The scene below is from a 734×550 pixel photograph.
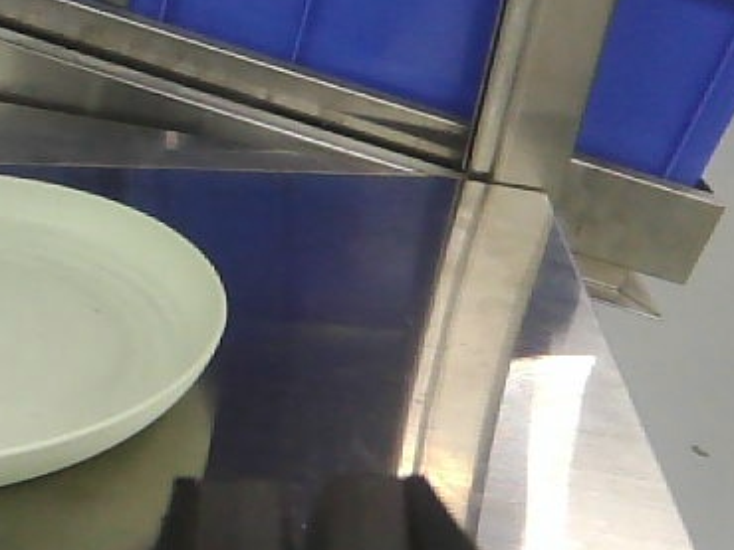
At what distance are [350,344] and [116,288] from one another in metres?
0.103

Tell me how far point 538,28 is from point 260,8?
199 millimetres

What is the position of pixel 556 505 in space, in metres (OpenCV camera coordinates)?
(0.066, 0.081, 0.349)

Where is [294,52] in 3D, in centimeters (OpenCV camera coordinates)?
(-5.2, -16.0, 70.7)

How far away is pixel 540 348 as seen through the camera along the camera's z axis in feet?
1.498

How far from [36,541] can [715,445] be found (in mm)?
1757

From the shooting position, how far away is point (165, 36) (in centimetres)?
68.3

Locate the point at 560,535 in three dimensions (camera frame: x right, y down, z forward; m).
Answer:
(0.064, 0.087, 0.335)

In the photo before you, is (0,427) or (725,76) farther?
(725,76)

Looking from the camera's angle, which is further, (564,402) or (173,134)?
(173,134)

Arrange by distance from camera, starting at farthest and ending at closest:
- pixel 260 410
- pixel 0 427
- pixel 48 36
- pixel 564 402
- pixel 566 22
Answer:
1. pixel 48 36
2. pixel 566 22
3. pixel 564 402
4. pixel 260 410
5. pixel 0 427

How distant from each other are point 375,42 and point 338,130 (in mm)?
68

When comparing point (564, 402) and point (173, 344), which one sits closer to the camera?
point (173, 344)

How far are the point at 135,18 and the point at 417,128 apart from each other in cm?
21.4

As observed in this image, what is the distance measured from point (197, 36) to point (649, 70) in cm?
31.6

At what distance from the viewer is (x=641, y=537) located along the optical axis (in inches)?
13.47

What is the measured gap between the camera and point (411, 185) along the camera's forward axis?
62.8cm

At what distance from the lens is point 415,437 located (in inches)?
14.71

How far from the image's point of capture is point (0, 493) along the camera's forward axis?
0.982 ft

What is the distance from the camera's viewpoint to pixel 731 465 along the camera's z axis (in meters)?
1.813

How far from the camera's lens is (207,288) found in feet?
1.283

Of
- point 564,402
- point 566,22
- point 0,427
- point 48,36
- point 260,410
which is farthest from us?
point 48,36

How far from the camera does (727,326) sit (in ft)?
7.673
